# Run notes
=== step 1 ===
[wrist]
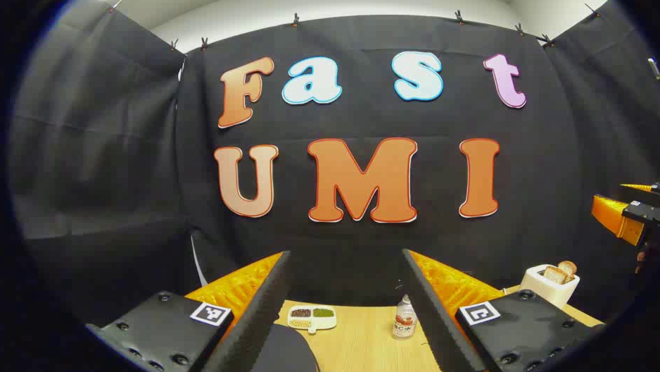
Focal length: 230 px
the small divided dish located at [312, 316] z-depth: 25.8 inches
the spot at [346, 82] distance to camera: 28.9 inches
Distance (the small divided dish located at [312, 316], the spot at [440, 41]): 49.4 inches
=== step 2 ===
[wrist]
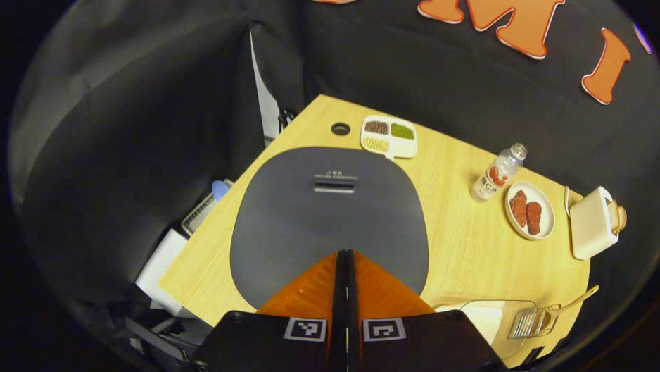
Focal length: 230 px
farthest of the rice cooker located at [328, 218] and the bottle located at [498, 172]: The bottle
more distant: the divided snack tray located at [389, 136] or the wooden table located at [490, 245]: The divided snack tray
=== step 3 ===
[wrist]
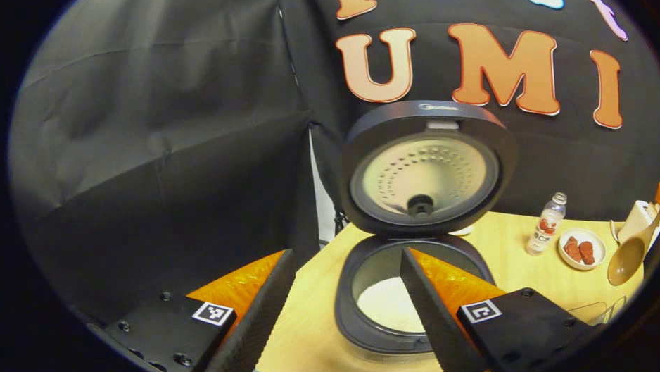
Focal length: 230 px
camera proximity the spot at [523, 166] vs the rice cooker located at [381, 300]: The rice cooker located at [381, 300]
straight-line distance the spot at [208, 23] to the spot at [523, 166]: 49.2 inches
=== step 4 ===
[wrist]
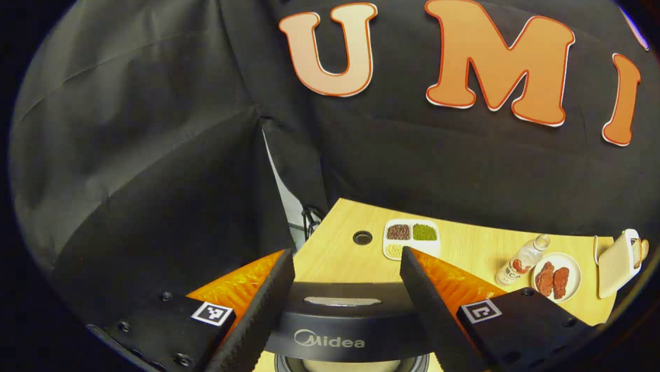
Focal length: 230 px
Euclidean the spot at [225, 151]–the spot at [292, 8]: 24.8 inches
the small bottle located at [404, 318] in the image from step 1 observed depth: 18.3 inches
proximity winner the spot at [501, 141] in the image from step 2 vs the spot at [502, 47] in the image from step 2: The spot at [502, 47] in the image from step 2
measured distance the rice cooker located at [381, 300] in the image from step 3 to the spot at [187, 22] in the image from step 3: 40.8 inches
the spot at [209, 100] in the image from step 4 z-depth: 26.2 inches
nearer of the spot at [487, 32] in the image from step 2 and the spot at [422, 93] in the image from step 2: The spot at [487, 32] in the image from step 2
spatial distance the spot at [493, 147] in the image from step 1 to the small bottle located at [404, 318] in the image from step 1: 26.5 inches
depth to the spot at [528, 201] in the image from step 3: 22.5 inches
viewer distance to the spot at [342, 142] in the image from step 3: 42.1 inches
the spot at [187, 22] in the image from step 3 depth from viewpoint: 17.4 inches
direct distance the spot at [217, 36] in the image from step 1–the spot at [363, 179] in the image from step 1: 48.3 inches
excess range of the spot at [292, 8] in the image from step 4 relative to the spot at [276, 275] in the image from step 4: 14.4 inches
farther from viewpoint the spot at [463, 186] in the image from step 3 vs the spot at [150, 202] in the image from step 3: The spot at [150, 202] in the image from step 3
